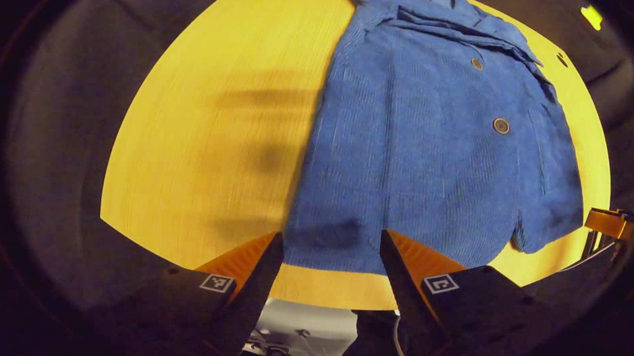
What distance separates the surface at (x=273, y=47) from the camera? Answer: Approximately 225 millimetres.
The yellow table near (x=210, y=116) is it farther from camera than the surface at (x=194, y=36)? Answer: Nope.
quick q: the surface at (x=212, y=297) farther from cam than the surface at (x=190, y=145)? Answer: Nope.
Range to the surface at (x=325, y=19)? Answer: Approximately 228 millimetres.
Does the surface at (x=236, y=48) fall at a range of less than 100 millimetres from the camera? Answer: Nope.
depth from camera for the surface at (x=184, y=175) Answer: Approximately 212 millimetres.
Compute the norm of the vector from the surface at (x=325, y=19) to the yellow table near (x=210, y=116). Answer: Approximately 220 millimetres.
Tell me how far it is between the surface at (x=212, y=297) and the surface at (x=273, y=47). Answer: Approximately 290 millimetres.
